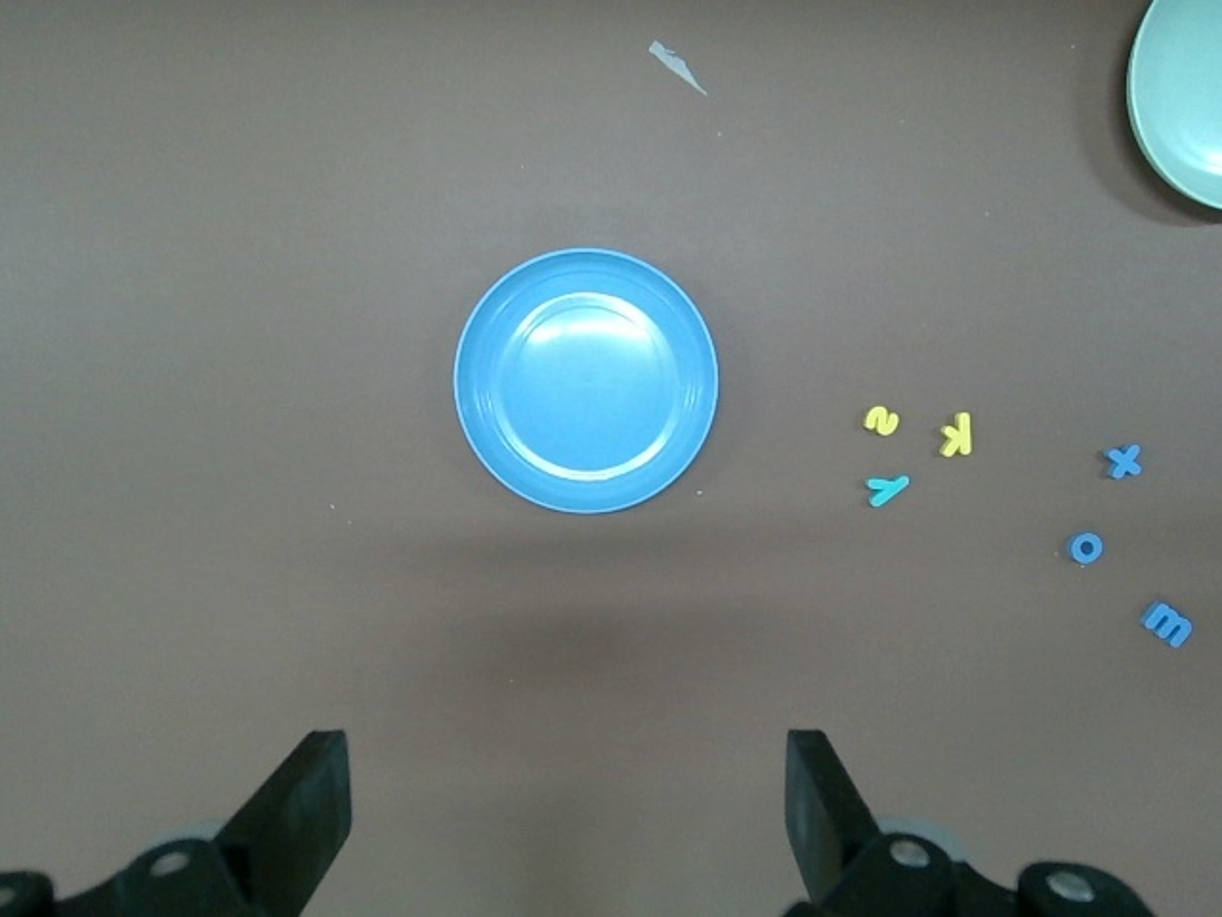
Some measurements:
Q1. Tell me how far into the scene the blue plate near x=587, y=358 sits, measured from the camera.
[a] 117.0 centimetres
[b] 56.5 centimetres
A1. b

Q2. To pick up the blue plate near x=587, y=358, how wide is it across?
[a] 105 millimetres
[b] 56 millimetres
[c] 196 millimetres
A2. c

